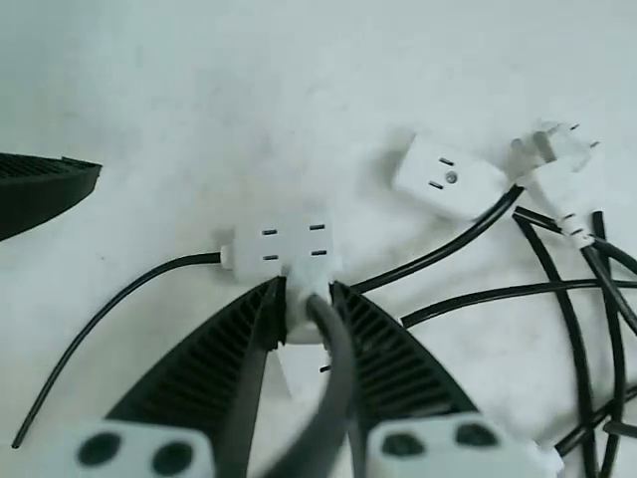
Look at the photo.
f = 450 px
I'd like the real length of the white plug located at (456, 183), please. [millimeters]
Best guess, 44 millimeters.
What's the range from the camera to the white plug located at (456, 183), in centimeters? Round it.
Maybe 20 centimeters.
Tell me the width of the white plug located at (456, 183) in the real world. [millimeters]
29 millimeters wide.
